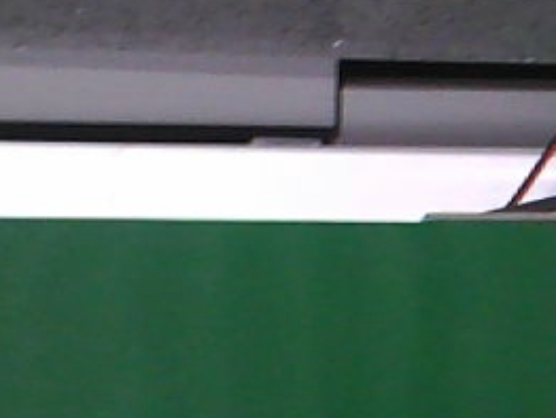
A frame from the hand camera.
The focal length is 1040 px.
> I want to know how far point (x=94, y=198) is from the camera. In cm, please.
52.3
> I need the actual distance from point (x=94, y=198) to point (x=141, y=359), not the on-screen one. In cm, please.
20.9
> I need to know: is point (x=393, y=306) nearer the camera than point (x=334, y=102) is? True or false?
true
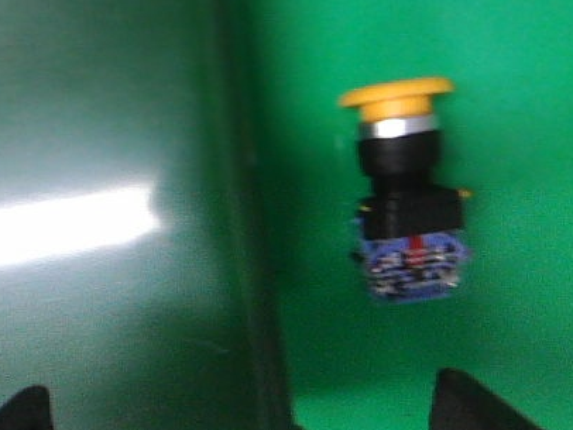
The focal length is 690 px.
> I want to know how far point (x=504, y=358) is from the camera. In cm, please.
27.4
> I need the actual distance from point (x=442, y=196) to point (x=227, y=68), not the on-screen one. In cm, please.
8.8
> I need to know: is point (x=195, y=138) nearer the camera than point (x=436, y=360) is? True or false?
true
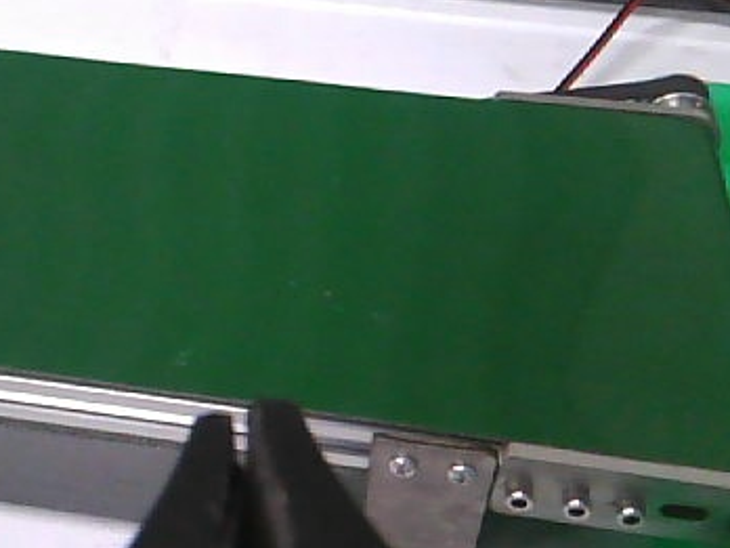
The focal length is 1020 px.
> I want to know how far point (x=338, y=292) is from the camera. In cm, please.
31.8
> I need the actual distance from point (x=424, y=341) to point (x=338, y=292), not the on-screen one. In cm, please.
3.1
> I need to know: is point (x=170, y=116) nearer the camera than point (x=424, y=341) is? True or false?
false
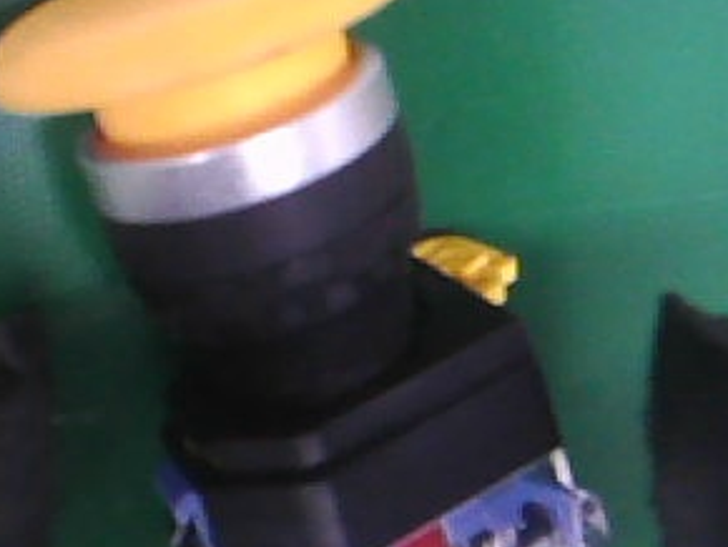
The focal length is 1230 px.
> I want to know how far point (x=116, y=503) is from the camera. In cm, please.
13.2
> I need the actual distance from point (x=563, y=267) to point (x=116, y=503), not the on-screen one. In cm, please.
5.7
> I need to know: is point (x=699, y=121) nearer the camera than point (x=234, y=302) is? True or false?
false
